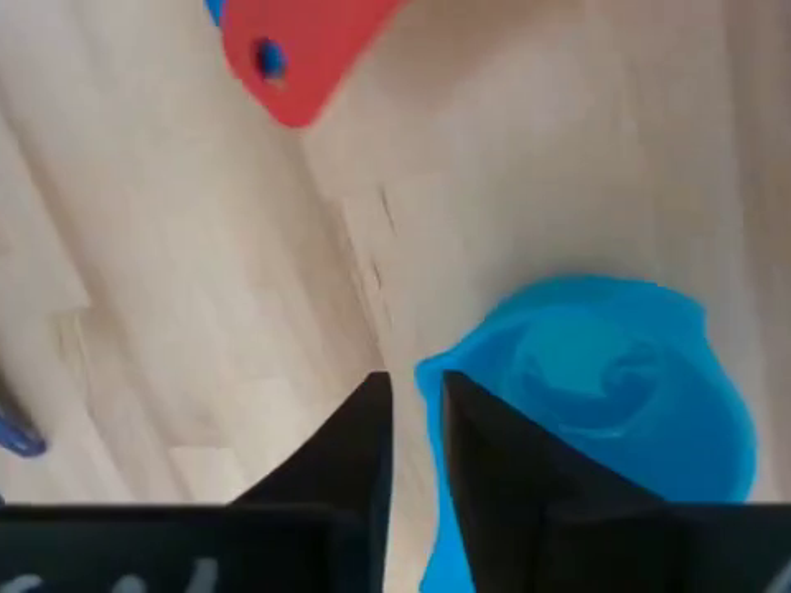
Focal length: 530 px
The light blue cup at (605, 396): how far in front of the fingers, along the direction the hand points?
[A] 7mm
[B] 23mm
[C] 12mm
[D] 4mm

[B]

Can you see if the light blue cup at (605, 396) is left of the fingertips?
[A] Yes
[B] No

[B]

